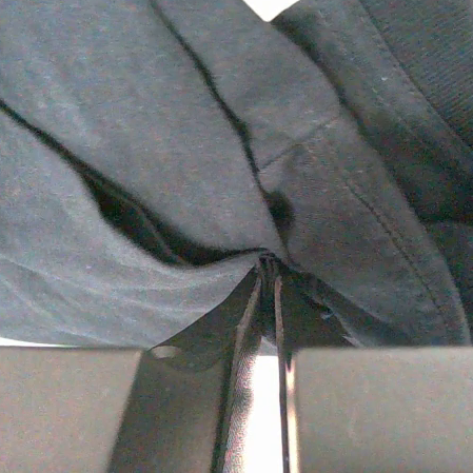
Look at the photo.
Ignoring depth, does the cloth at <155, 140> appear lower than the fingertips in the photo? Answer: no
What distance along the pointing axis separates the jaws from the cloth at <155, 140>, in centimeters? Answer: 0.6 cm
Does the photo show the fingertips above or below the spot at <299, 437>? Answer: above
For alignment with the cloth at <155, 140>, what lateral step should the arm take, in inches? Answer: left 1.1 in
